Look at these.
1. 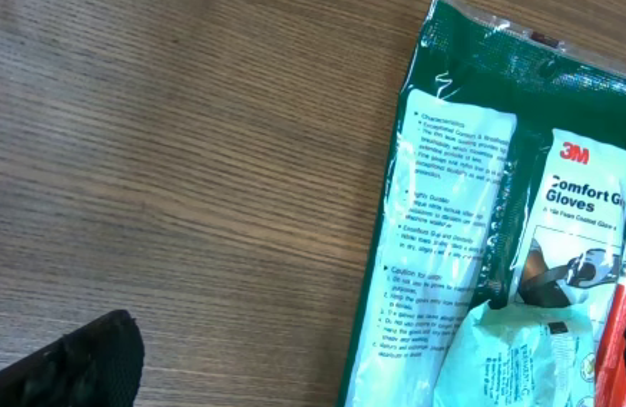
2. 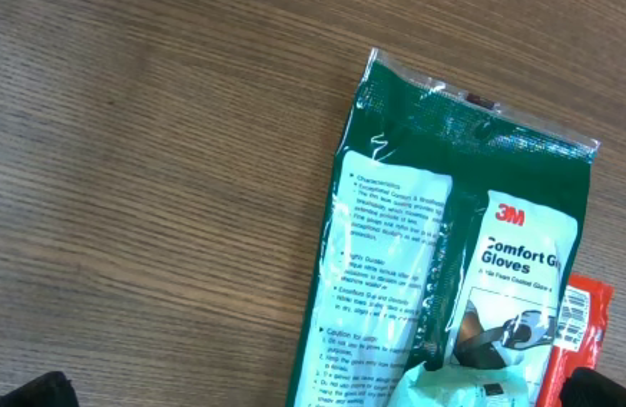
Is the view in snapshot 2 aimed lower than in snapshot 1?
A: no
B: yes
A

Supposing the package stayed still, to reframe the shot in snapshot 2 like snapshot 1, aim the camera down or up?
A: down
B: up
A

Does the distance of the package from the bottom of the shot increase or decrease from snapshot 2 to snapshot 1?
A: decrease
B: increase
B

